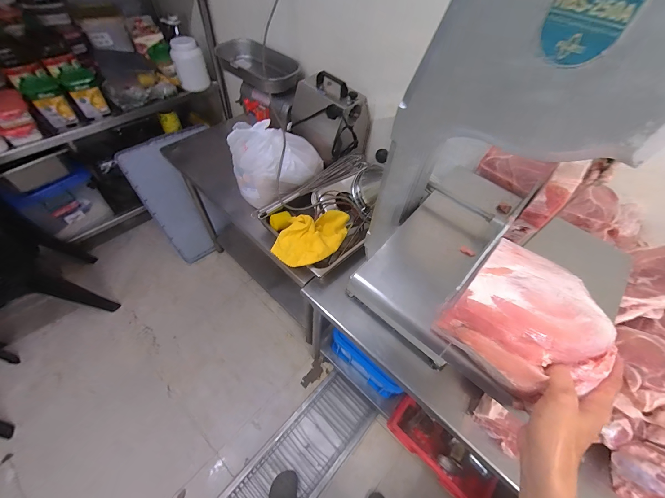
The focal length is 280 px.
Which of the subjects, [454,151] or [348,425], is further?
[348,425]

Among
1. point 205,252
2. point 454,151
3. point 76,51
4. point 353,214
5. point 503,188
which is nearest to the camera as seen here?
point 503,188

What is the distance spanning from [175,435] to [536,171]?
6.001 feet

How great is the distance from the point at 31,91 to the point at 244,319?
1.525 meters

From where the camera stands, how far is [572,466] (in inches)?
11.52

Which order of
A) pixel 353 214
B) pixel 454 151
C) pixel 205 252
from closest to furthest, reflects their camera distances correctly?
pixel 454 151
pixel 353 214
pixel 205 252

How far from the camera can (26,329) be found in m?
1.796

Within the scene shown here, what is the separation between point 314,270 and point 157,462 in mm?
1319

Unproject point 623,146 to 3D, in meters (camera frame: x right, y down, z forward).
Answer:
(0.287, -0.101, 0.278)

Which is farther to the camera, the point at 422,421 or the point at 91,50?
the point at 91,50

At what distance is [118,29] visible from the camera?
1.573 metres

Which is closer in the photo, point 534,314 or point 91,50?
point 534,314

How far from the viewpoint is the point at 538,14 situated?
26.3cm

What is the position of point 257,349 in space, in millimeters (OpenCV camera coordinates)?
(-438, 587, 1638)

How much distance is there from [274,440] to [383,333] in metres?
0.999

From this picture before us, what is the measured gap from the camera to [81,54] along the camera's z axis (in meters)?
1.457

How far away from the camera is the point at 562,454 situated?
294mm

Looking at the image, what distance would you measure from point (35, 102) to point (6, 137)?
20.8 cm

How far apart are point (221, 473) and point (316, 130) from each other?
1.595 m

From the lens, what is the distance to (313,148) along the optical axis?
3.677ft

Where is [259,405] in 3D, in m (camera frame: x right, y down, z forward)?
(-0.383, 0.822, 1.479)

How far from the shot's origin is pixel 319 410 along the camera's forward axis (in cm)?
149.0

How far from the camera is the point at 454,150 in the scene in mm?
717
